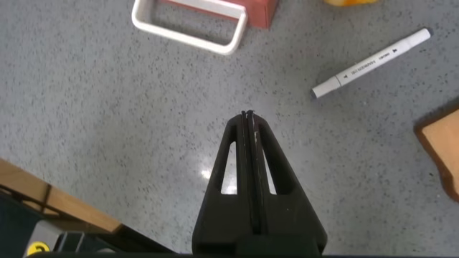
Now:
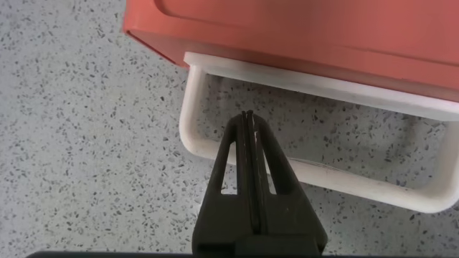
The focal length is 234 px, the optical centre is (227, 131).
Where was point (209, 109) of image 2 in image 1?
[154, 19]
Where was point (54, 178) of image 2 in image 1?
[76, 52]
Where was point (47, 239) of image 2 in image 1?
[69, 85]
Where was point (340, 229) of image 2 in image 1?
[208, 82]
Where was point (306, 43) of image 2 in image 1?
out of view
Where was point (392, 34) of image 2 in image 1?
out of view
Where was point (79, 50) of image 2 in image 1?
out of view
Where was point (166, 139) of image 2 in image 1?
[132, 33]
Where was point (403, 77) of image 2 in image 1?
out of view
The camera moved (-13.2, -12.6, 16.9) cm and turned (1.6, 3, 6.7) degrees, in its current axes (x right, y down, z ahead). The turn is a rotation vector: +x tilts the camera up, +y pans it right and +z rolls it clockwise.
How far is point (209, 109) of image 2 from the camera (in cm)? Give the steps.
Same point in image 1: (154, 19)
Lens distortion: small
Without the rotation = (154, 19) rotated by (-1.6, -3, -6.7) degrees = (129, 35)
Parallax in x = 129 − 209 = -80 px
Pixels from centre = 129 − 227 = -98 px
Depth = (focal length × move right − pixels from centre × move ahead) / parallax = (234 × (-13.2) − (-98) × 16.9) / (-80) = (-3088.8 − (-1656.2)) / (-80) = -1432.6 / (-80) = 17.9 cm
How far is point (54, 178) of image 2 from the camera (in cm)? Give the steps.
Same point in image 1: (76, 52)
Lens distortion: small
Without the rotation = (76, 52) rotated by (-1.6, -3, -6.7) degrees = (51, 76)
Parallax in y = 76 − 178 = -102 px
Pixels from centre = 76 − 131 = -55 px
Depth = (focal length × move down − pixels from centre × move ahead) / parallax = (234 × (-12.6) − (-55) × 16.9) / (-102) = (-2948.4 − (-929.5)) / (-102) = -2018.9 / (-102) = 19.8 cm
